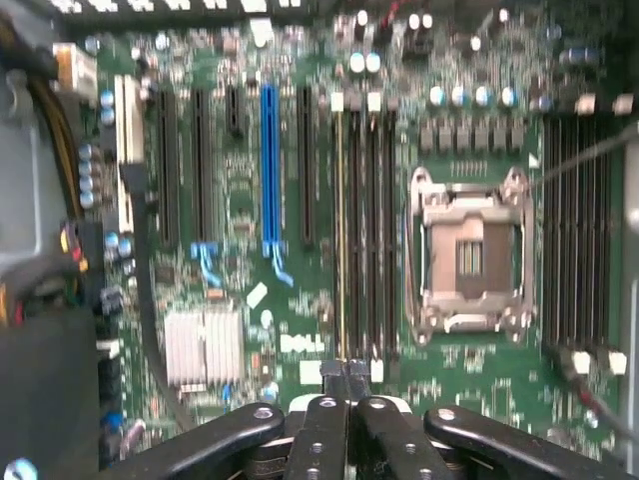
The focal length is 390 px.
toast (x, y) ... Not visible.
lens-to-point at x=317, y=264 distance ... 0.234 m.
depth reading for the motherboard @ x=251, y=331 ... 0.236 m.
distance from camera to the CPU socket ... 0.229 m.
